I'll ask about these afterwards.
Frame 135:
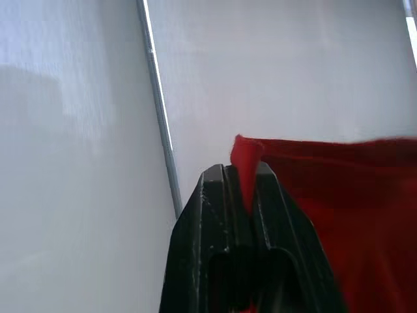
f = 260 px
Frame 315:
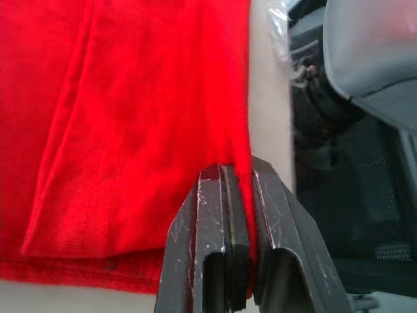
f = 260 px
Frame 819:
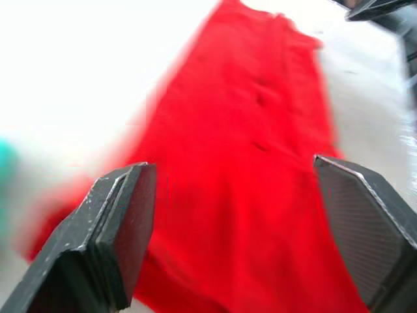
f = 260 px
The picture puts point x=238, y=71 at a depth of 12 inches.
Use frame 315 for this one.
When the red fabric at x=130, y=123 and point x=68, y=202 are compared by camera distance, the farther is the red fabric at x=130, y=123.
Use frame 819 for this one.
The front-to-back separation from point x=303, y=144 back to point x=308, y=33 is 8 inches.
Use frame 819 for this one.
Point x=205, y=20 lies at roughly 15 inches from the camera.
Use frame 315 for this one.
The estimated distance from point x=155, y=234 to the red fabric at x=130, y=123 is 2 inches.
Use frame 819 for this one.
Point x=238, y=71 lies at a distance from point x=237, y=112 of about 3 inches.
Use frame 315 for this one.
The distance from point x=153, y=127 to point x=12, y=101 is 2 inches.
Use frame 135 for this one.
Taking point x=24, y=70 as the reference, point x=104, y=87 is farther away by 3 inches.
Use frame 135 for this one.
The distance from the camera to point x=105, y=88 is 20 inches.
